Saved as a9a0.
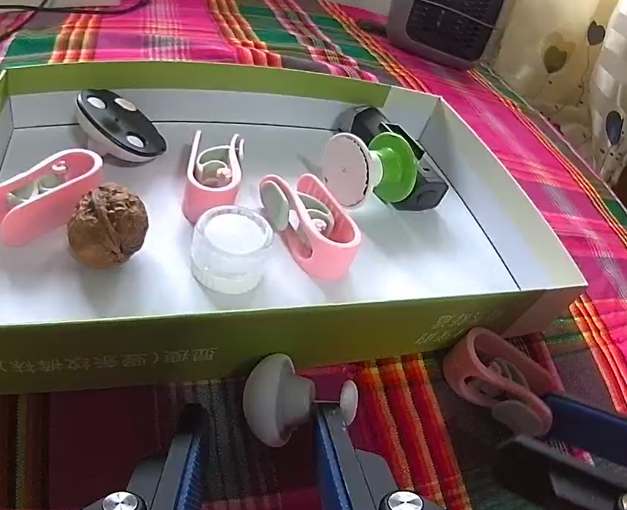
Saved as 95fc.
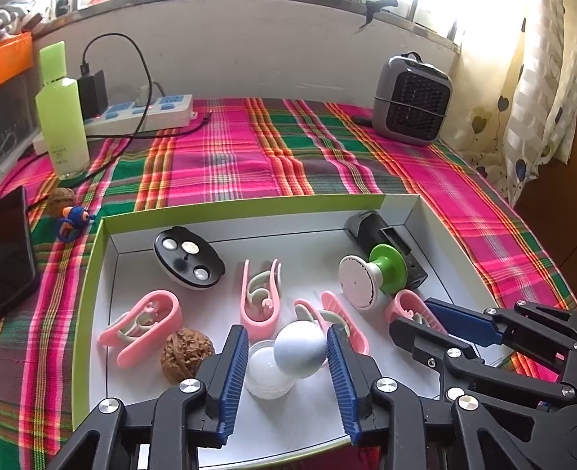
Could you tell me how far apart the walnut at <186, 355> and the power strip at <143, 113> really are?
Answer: 32.7 cm.
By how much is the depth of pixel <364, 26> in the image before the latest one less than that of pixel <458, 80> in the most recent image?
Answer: 7.0 cm.
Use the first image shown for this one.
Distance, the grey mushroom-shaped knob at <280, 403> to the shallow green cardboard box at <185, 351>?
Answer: 2.9 cm.
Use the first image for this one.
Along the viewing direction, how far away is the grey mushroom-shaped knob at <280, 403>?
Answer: 11.6 cm.
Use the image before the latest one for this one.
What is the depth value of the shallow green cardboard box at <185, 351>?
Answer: 11.3 cm.
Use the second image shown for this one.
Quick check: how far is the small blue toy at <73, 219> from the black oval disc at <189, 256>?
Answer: 11.6 cm.
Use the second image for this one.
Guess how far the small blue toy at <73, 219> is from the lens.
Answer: 17.1 cm.
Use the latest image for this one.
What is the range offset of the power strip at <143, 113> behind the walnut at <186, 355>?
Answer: 19.7 cm.
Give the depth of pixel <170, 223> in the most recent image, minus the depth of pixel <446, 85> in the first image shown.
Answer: -23.2 cm.
